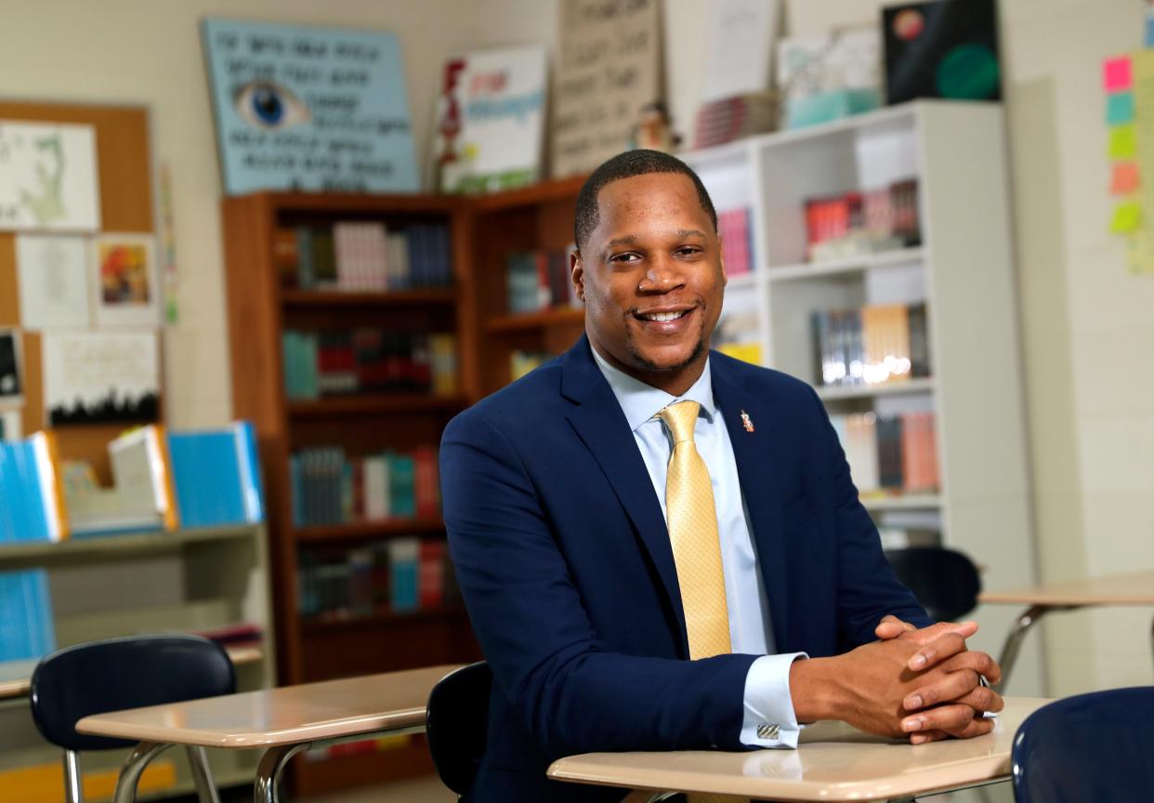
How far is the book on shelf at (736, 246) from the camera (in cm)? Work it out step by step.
Edge pixels: (733, 208), (740, 275)
Physical span ≈ 23.0 cm
Apparent span = √((740 - 733)² + (275 - 208)²) = 67 px
Focal length ≈ 1560 px
Distance from the camera = focal length · physical span / apparent span = 1560 · 23.0 / 67 = 535.5 cm
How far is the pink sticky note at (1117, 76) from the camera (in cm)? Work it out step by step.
Edge pixels: (1117, 55), (1117, 92)
Physical span ≈ 10.7 cm
Apparent span = 92 - 55 = 37 px
Distance from the camera = focal length · physical span / apparent span = 1560 · 10.7 / 37 = 451.1 cm
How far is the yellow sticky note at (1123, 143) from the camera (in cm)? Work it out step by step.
Edge pixels: (1122, 125), (1122, 158)
Physical span ≈ 9.7 cm
Apparent span = 158 - 125 = 33 px
Distance from the camera = focal length · physical span / apparent span = 1560 · 9.7 / 33 = 458.5 cm
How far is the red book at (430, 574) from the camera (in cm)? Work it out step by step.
Edge pixels: (431, 540), (431, 607)
Physical span ≈ 26.7 cm
Apparent span = 607 - 540 = 67 px
Distance from the camera = focal length · physical span / apparent span = 1560 · 26.7 / 67 = 621.7 cm
